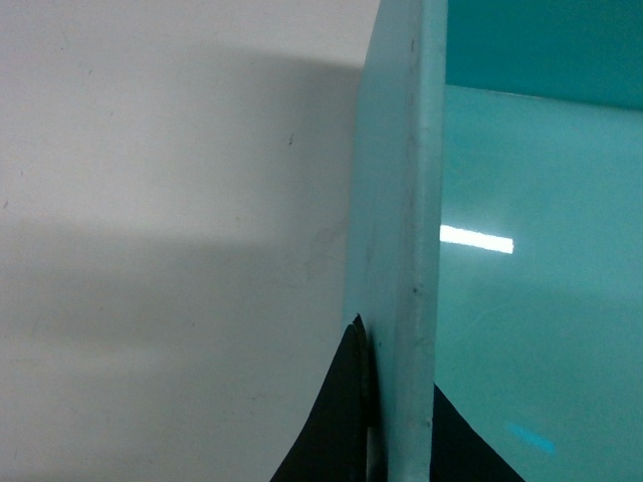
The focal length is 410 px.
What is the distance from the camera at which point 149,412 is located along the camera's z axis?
144mm

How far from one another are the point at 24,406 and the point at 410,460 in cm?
14.2

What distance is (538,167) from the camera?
16.4 cm

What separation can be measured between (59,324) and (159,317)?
3.4 centimetres

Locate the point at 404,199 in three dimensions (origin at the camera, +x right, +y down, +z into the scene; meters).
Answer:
(0.012, -0.008, 0.066)

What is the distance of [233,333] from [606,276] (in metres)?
0.150

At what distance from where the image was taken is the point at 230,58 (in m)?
0.165

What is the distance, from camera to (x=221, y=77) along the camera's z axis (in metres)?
0.164

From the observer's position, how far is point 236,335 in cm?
15.2

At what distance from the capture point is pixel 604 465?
0.516 ft

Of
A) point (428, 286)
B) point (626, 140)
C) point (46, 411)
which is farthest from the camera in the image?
point (626, 140)

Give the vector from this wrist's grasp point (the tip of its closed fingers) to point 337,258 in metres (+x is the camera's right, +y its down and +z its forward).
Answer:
(-0.007, -0.020, 0.045)

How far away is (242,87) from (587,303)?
0.163 m

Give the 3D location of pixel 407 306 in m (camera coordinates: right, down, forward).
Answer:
(0.012, 0.009, 0.062)

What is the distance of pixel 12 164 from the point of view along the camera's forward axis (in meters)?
0.146

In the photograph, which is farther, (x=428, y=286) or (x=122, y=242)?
(x=122, y=242)

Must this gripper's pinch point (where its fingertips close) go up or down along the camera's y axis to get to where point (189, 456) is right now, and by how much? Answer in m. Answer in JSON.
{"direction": "down", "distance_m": 0.051}

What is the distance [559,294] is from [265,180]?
0.405ft

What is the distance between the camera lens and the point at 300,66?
0.169 meters

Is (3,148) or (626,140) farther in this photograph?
(626,140)

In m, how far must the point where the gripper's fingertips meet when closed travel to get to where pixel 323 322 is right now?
0.045

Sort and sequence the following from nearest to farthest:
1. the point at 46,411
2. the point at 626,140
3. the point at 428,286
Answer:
1. the point at 428,286
2. the point at 46,411
3. the point at 626,140

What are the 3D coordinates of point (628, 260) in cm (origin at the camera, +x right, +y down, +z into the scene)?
(12.4, 0.4, 16.9)

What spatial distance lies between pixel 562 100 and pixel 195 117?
0.147m

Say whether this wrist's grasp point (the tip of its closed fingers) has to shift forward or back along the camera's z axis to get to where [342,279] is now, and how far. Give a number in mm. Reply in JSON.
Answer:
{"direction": "forward", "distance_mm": 45}

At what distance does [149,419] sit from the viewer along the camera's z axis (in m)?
0.144
